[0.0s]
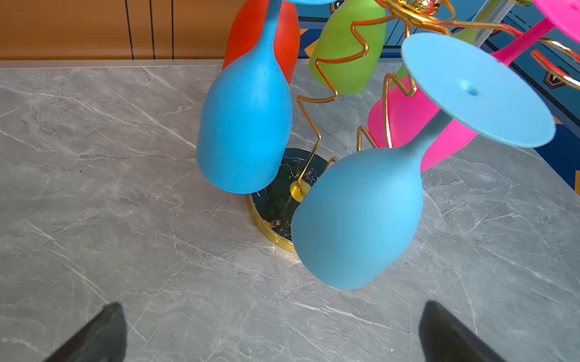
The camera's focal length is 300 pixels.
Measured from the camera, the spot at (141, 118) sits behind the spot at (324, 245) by 23 cm.
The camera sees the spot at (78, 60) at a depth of 50 cm.
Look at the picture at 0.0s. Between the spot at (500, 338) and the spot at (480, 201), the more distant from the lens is the spot at (480, 201).
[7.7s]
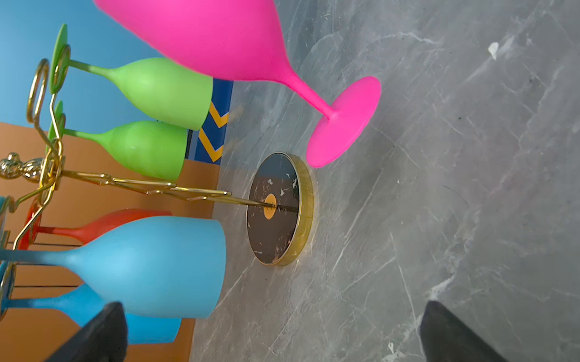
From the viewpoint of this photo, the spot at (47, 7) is 56 cm away.
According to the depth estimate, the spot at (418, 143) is 29 cm from the camera.
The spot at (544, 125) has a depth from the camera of 21 cm.
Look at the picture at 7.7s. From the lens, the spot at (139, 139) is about 41 cm away.
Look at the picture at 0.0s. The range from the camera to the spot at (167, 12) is 49 cm.
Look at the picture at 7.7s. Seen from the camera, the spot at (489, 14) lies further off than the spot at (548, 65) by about 3 cm.
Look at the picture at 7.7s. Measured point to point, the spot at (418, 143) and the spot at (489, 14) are 11 cm apart.
